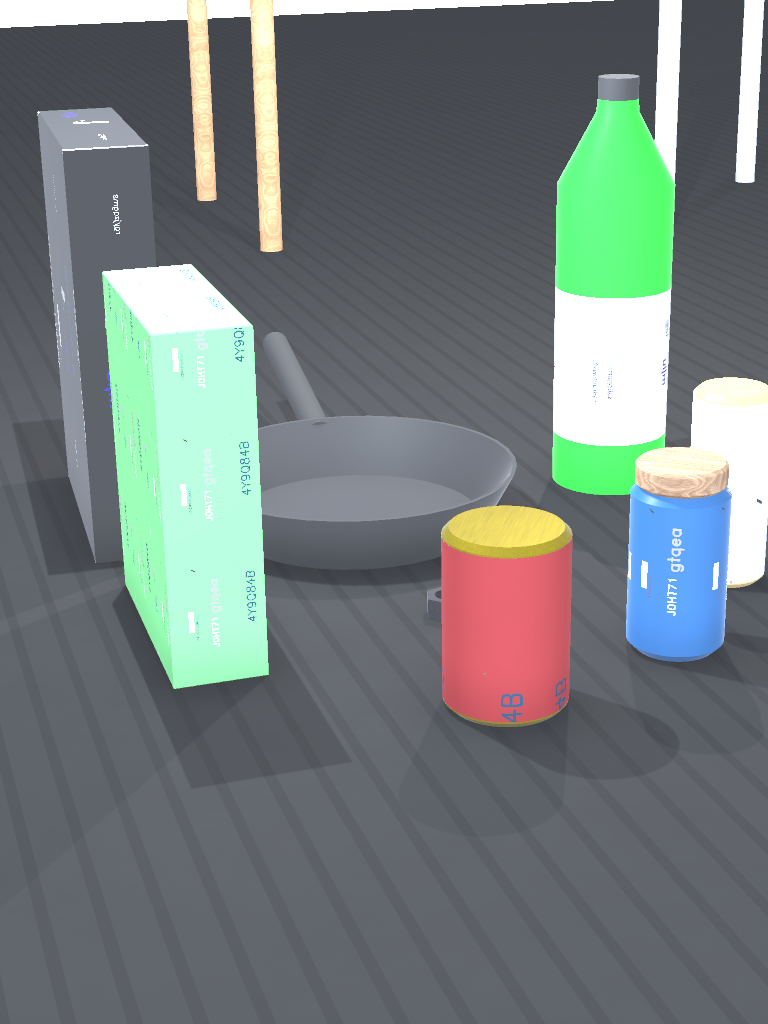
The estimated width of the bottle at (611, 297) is 0.09 m.
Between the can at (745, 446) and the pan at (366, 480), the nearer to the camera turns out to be the can.
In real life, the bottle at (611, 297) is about 0.31 m long.
